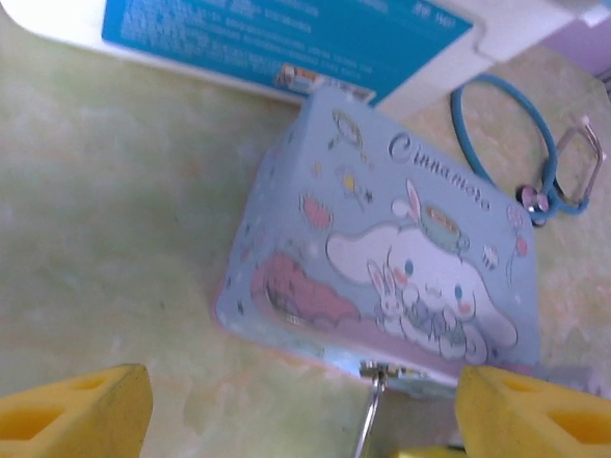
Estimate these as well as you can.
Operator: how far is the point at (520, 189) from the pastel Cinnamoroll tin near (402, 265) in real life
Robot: Roughly 290 millimeters.
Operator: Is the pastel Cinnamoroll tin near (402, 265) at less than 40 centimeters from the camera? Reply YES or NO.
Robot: YES.
